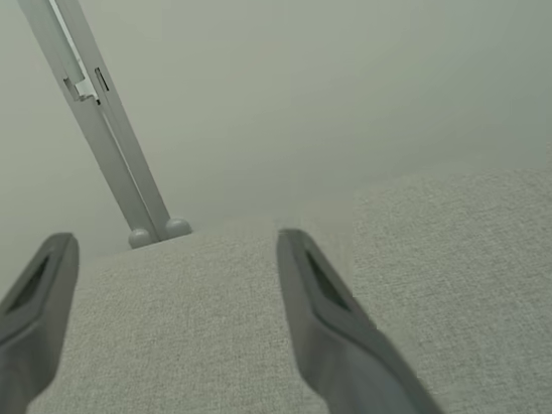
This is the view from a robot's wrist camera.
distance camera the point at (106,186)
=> Roughly 29.5 inches.
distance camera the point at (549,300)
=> Roughly 11.6 inches.
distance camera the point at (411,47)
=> Roughly 27.2 inches.
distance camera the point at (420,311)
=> Roughly 12.0 inches.
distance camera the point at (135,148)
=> Roughly 28.5 inches.
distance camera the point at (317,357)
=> Roughly 3.5 inches.
